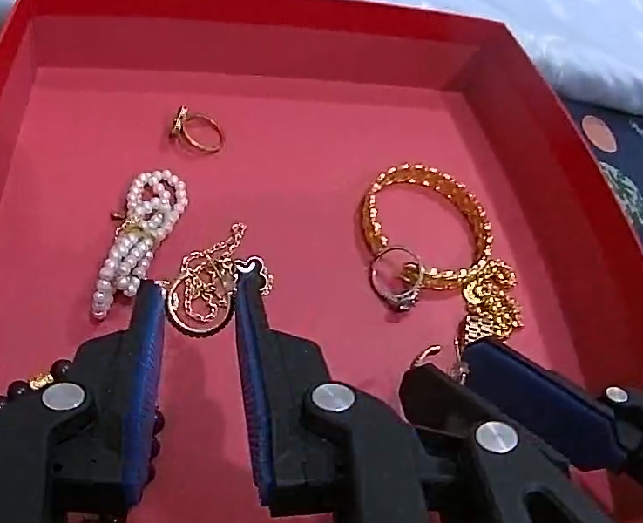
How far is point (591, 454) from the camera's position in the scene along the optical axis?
0.123 metres

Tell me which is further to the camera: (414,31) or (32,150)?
(414,31)

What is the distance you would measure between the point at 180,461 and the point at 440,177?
0.158 meters

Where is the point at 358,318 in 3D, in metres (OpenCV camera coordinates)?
(0.014, 0.021, 0.195)

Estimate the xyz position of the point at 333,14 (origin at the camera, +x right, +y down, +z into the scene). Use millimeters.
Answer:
(9, -112, 229)

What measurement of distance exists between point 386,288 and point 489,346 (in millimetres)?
60

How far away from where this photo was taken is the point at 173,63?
0.231 metres

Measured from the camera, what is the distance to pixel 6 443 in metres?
0.063

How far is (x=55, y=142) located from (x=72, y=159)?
1.2 cm

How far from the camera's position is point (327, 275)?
20.1 centimetres

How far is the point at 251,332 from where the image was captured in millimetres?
104

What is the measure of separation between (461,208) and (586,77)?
150 millimetres

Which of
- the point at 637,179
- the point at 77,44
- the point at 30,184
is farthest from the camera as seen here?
the point at 637,179

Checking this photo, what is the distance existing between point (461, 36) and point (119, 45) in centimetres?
17.1

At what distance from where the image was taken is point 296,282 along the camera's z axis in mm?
196

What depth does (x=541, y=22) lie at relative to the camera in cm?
30.1

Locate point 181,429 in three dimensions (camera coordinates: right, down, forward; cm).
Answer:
(-4.0, 5.3, 15.6)

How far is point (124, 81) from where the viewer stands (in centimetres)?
22.4

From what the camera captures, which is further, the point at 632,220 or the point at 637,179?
the point at 637,179

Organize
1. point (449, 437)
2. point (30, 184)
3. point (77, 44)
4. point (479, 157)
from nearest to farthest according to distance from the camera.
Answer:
point (449, 437) → point (30, 184) → point (77, 44) → point (479, 157)

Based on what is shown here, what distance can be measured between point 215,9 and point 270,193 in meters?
0.086

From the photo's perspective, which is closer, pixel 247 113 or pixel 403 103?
pixel 247 113

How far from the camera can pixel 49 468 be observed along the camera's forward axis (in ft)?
0.203
